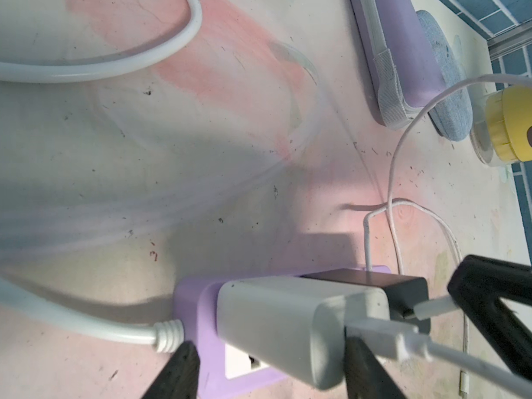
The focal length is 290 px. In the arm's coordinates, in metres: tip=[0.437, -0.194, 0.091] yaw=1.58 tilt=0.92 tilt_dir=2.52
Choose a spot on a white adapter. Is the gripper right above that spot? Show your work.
White adapter: at (282, 318)
Going straight down, the gripper lands at: (239, 331)
Error right in the image ≈ 0.005 m
Error up in the image ≈ 0.006 m
Image right, in the arm's axes = (cos(yaw), sin(yaw)) = (cos(1.58), sin(1.58)) = (-0.009, 1.000)
Image up, in the arm's axes = (-sin(yaw), cos(yaw)) = (-1.000, -0.009)
Move = error right × image right + error up × image up = 0.005 × (-0.009, 1.000) + 0.006 × (-1.000, -0.009) = (-0.006, 0.005) m
Goal = tip + move = (0.437, -0.194) + (-0.006, 0.005) = (0.431, -0.189) m
Length of the move = √((-0.006)² + 0.005²) = 0.008 m
Lined up (within 0.02 m)? 0.008 < 0.02, so yes
